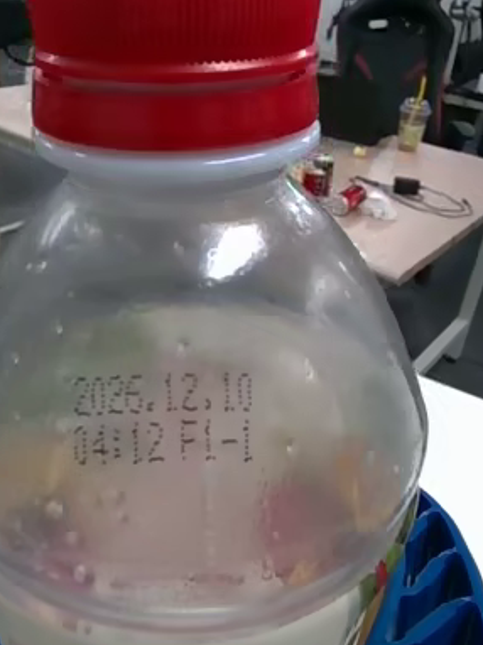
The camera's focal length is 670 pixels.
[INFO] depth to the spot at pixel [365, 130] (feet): 7.2
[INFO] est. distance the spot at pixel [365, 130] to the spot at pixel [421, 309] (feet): 3.2
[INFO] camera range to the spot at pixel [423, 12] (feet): 9.3
